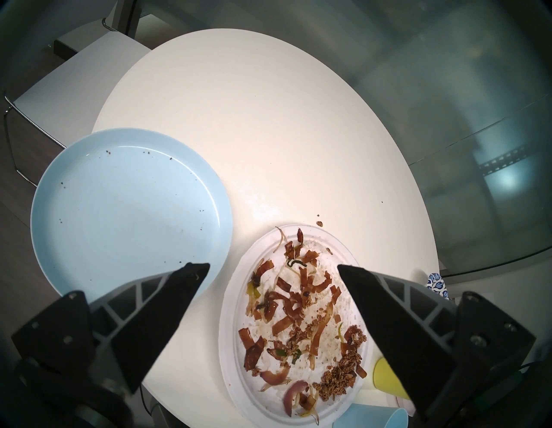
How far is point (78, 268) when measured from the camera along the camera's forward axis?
151 mm

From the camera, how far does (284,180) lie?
0.332 metres

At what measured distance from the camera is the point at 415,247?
0.553m

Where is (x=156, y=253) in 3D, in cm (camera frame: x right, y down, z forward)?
(-11.5, 3.9, 19.5)

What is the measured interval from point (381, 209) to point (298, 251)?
12.09 inches

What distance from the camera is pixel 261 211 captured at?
287 mm

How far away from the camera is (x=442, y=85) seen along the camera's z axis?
62.6 cm

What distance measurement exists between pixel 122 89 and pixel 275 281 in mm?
307

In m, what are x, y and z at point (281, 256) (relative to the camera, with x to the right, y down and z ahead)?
(0.009, 0.058, 0.276)

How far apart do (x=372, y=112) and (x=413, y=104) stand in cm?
20.6

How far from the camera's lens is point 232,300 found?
0.201m

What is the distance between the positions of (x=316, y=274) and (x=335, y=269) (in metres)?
0.041

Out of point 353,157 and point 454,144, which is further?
point 454,144

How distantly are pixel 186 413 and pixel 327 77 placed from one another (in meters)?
0.747

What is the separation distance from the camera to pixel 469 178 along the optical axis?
849 millimetres

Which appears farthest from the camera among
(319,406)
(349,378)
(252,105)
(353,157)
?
(353,157)

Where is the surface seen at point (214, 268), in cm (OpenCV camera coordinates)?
(-6.1, 5.6, 21.0)

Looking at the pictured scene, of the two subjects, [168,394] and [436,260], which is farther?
[436,260]

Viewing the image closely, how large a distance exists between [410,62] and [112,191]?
918 mm

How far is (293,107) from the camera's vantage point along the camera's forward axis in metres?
0.415

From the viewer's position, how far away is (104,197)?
18.2cm

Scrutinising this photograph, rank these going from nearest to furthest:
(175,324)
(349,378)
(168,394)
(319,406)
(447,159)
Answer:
1. (175,324)
2. (168,394)
3. (319,406)
4. (349,378)
5. (447,159)

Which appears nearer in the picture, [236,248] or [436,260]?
[236,248]
